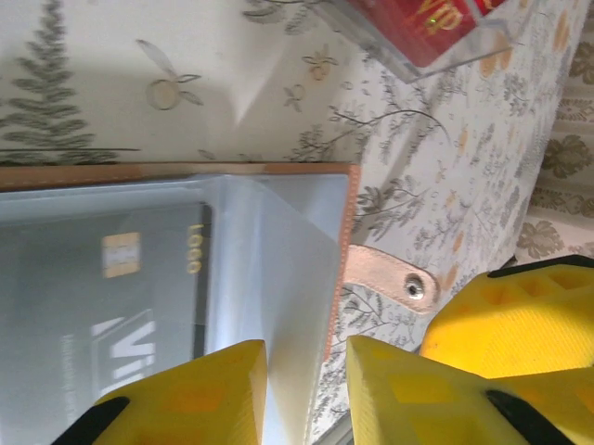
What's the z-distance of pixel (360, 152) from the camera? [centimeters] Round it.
17
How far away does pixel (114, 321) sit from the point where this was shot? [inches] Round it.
4
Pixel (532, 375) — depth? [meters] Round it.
0.08
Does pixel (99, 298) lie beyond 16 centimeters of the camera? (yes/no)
No.
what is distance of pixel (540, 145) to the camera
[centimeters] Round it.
50
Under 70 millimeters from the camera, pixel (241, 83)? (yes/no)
No.
